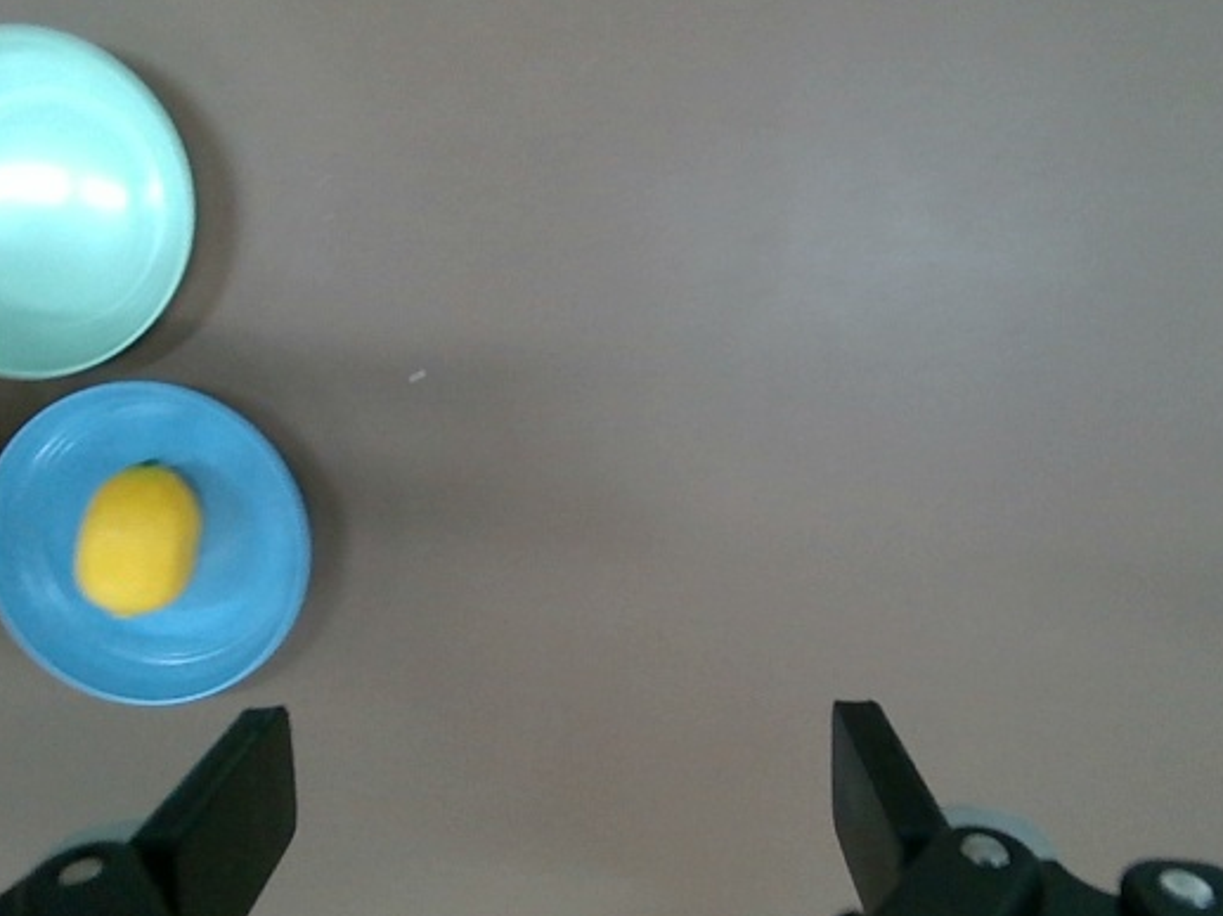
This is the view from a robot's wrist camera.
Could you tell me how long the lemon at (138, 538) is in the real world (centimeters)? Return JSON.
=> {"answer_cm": 9}
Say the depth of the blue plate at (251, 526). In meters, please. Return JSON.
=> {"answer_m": 0.57}
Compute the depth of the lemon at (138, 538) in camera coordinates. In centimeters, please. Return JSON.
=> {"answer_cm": 52}
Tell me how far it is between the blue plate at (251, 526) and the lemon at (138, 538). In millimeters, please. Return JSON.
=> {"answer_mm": 66}
